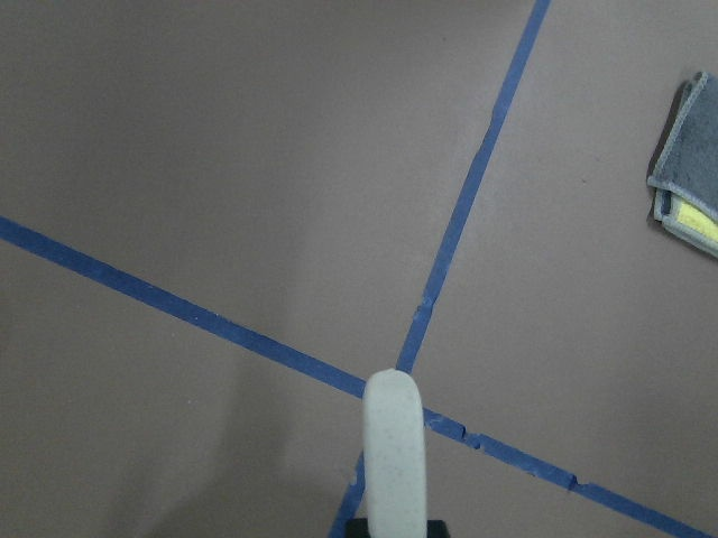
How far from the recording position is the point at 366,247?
0.298 meters

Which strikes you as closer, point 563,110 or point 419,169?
point 419,169

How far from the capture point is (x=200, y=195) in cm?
27.6

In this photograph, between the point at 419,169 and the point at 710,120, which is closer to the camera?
the point at 419,169

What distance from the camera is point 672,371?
1.131 ft

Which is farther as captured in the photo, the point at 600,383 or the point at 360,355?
the point at 600,383

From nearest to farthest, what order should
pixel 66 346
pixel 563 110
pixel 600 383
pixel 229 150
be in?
pixel 66 346 → pixel 229 150 → pixel 600 383 → pixel 563 110

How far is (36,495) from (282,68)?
0.820ft

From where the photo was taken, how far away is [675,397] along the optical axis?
1.124ft

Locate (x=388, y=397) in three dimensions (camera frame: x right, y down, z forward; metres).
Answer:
(0.007, 0.031, 0.130)

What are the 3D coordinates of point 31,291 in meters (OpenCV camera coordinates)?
(-0.155, 0.009, 0.247)

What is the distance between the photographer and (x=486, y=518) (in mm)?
293

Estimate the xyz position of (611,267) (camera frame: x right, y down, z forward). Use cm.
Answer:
(16.6, -0.3, 34.4)

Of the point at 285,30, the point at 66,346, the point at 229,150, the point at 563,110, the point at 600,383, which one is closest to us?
the point at 66,346

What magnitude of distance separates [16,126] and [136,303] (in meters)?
0.105

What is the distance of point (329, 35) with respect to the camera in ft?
1.024

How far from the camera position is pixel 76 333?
250 millimetres

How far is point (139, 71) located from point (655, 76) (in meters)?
0.352

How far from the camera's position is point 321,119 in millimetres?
302

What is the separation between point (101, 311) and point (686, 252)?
372 mm

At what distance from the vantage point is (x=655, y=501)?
0.326 metres

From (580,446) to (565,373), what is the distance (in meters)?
0.044

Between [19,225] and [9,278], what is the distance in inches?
1.01
